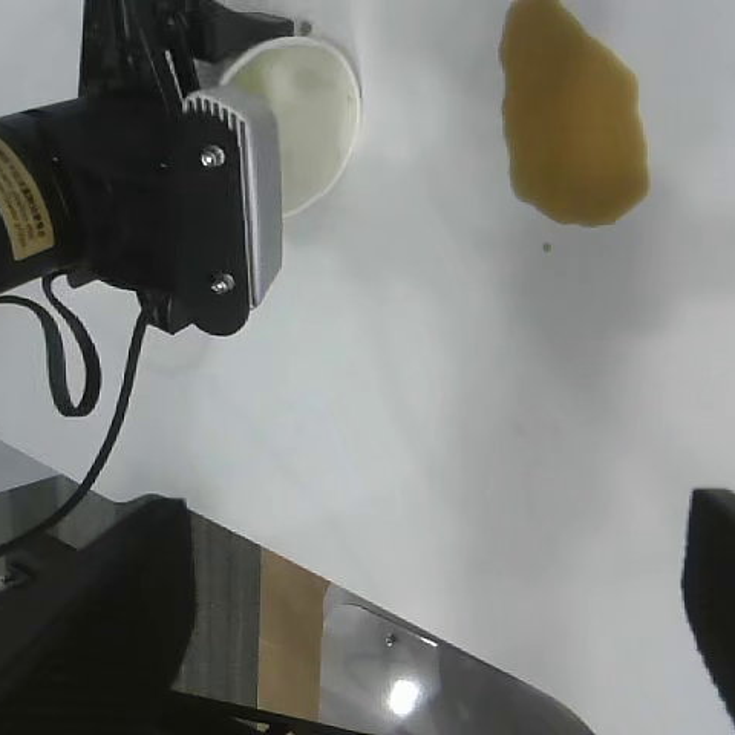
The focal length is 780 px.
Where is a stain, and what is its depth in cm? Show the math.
Position in the image: (574, 129)
Edges: (505, 117), (637, 105)
Span in pixels = √((637 − 505)² + (117 − 105)²) = 133 px
Actual span ≈ 5.8 cm
Distance from the camera = focal length × actual span ÷ span in pixels = 780 × 5.8 ÷ 133 = 34.0 cm
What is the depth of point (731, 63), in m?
0.294
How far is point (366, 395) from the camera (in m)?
0.406
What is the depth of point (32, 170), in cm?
23.7
